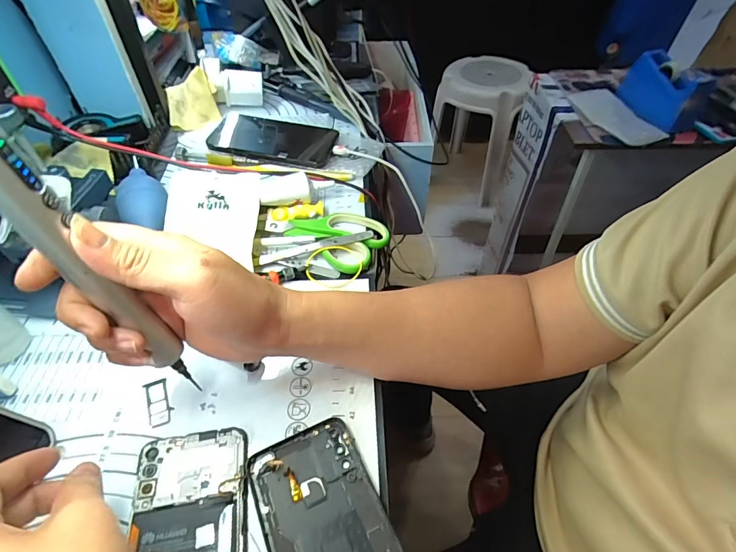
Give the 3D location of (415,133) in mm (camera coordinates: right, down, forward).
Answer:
(77, -231, 655)

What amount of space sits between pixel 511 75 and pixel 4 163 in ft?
4.990

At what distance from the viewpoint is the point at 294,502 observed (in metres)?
0.264

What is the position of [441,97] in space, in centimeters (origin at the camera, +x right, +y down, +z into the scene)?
(25.5, -62.1, 141.1)

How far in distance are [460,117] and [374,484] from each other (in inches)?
60.18

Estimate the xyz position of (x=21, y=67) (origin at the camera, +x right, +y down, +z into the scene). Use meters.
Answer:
(-0.401, -0.242, 0.469)

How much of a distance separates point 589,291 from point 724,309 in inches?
3.34

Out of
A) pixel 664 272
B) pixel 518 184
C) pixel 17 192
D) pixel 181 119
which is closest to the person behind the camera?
pixel 17 192

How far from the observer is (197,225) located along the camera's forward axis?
387mm

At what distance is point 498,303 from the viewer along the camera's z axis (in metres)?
0.323

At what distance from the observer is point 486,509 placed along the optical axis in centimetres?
56.0

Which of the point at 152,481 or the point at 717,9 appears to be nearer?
the point at 152,481

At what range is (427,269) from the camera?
1417mm

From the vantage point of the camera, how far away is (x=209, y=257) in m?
0.230

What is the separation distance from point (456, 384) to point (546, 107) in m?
0.690

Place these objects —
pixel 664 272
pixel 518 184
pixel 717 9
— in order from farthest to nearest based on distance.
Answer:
1. pixel 717 9
2. pixel 518 184
3. pixel 664 272

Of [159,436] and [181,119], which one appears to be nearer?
[159,436]

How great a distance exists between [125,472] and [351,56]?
694 mm

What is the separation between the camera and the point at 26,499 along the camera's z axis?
218mm

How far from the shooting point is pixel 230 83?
572mm

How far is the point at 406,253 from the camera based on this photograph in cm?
138.2

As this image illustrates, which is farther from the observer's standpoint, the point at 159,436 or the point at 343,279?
the point at 343,279

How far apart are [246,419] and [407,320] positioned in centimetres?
13.9
